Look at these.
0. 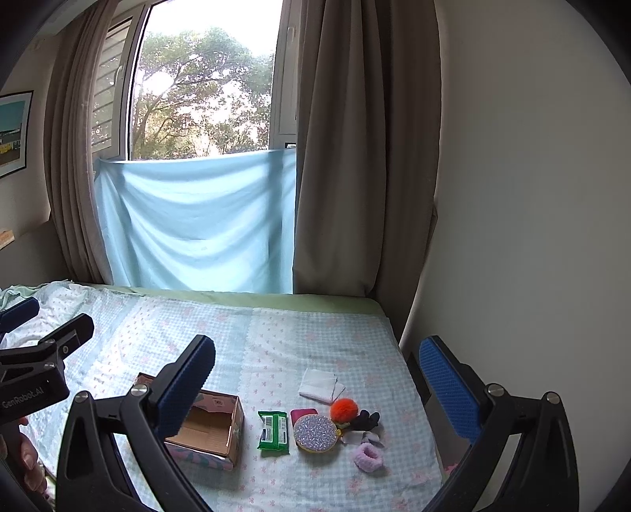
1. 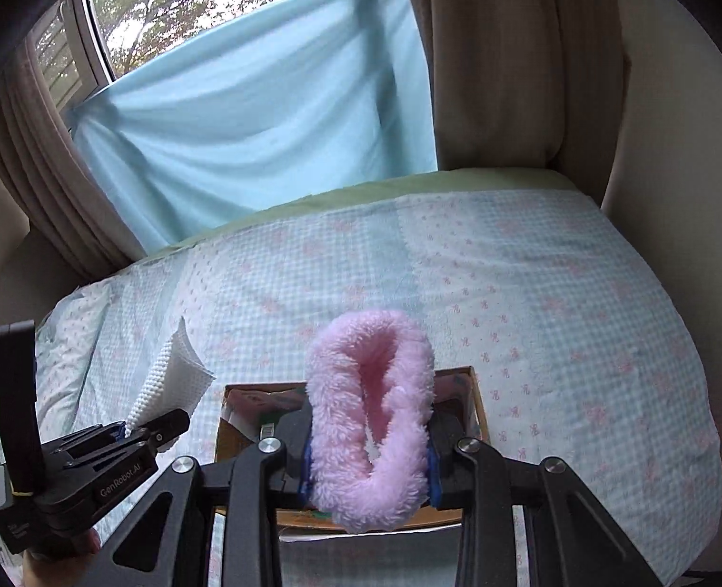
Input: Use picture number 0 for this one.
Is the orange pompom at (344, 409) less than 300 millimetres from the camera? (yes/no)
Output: No.
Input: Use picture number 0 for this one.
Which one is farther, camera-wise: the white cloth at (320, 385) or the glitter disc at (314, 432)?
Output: It's the white cloth.
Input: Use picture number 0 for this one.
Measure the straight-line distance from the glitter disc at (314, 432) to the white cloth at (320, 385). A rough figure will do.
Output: Roughly 181 millimetres.
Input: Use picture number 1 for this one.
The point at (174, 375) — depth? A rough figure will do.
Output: Estimated at 165 millimetres.
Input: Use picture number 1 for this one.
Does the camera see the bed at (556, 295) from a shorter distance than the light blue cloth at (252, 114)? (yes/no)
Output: Yes.
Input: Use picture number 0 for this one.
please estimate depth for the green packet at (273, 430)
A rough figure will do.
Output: The camera is 502 millimetres from the green packet at (273, 430).
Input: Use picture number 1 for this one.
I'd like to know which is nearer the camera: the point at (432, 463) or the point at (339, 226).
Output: The point at (432, 463).
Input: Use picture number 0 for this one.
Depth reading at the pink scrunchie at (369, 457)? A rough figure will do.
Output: Roughly 417 millimetres from the viewpoint.
